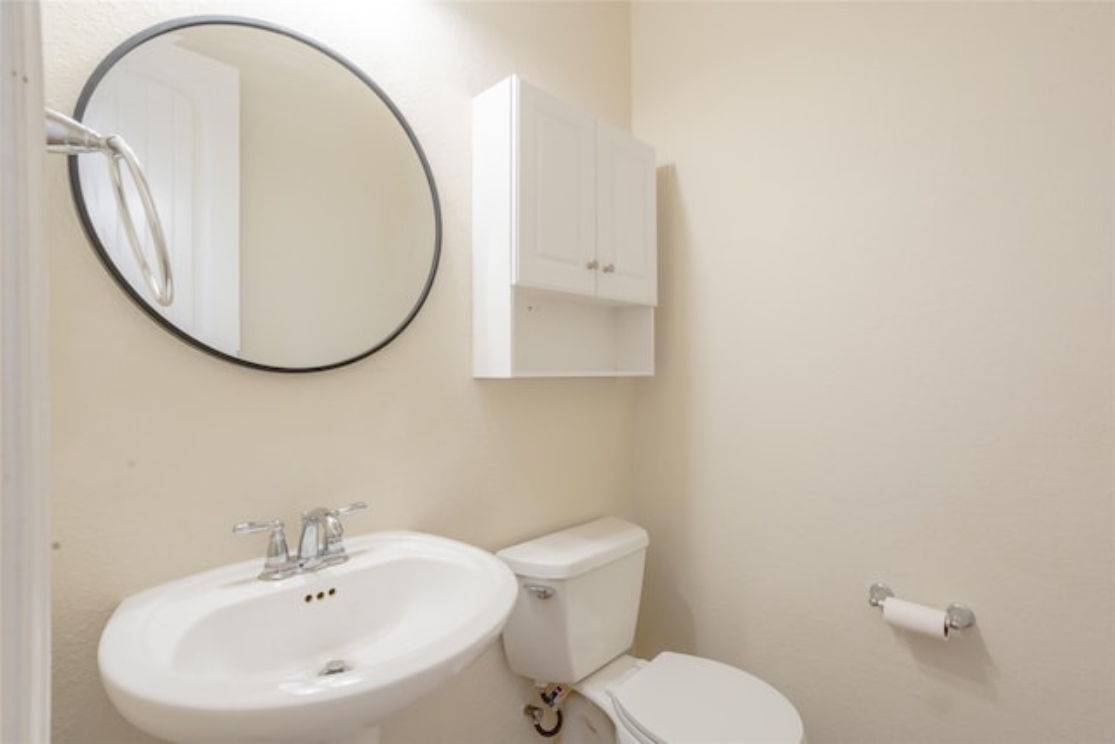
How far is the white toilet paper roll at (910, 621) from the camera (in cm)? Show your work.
Edges: (882, 608), (946, 626)
True size ≈ 14.7 cm
Size in the image = √((946 - 882)² + (626 - 608)²) = 66 px
Focal length ≈ 510 px
Distance from the camera = focal length × true size / size in the image = 510 × 14.7 / 66 = 113.6 cm
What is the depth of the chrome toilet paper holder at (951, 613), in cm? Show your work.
Edges: (868, 595), (975, 624)
True size ≈ 24.3 cm
Size in the image = √((975 - 868)² + (624 - 595)²) = 111 px
Distance from the camera = focal length × true size / size in the image = 510 × 24.3 / 111 = 111.6 cm
